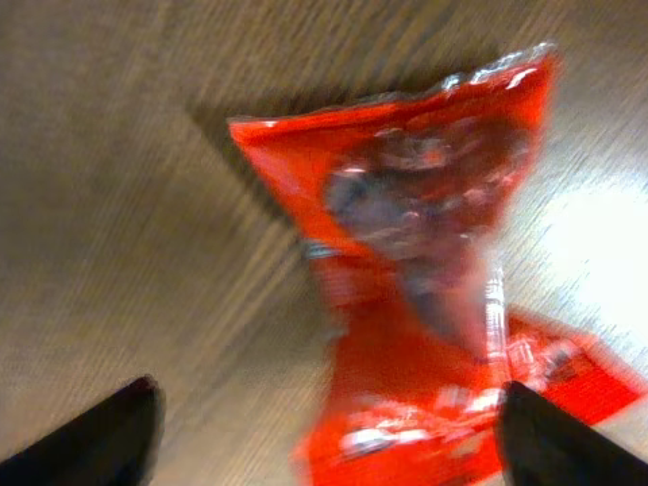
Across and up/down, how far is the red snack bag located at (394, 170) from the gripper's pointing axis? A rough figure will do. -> 2 cm right / 3 cm up
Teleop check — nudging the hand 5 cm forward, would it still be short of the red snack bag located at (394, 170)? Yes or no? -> yes
